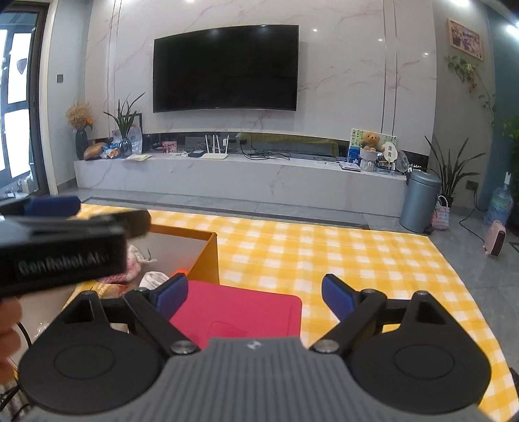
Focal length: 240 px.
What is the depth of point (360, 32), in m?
1.345
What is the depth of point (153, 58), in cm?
161.9
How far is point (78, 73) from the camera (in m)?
1.839
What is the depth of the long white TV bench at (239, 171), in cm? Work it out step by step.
Real size ≈ 32.7 cm
Opposite edges: (237, 199), (241, 156)
Size in pixels = sqrt((241 - 237)^2 + (199 - 156)^2) = 43 px
Depth = focal length * real size / size in pixels = 240 * 32.7 / 43 = 182.5 cm
